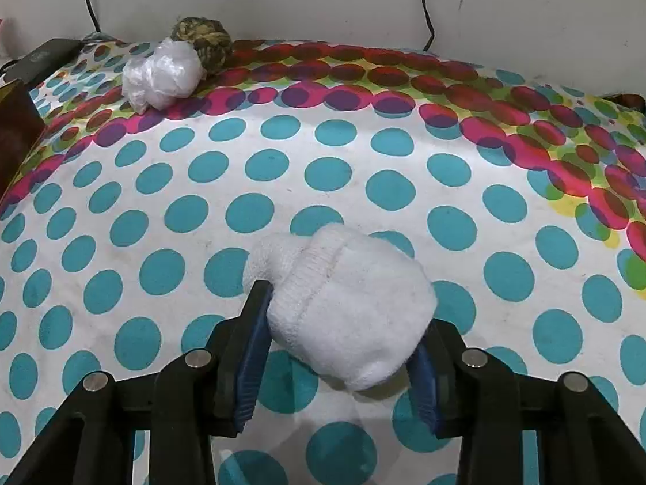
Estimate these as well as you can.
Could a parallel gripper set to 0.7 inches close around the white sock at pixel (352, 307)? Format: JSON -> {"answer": false}
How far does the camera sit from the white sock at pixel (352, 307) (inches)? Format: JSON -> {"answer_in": 3.7}
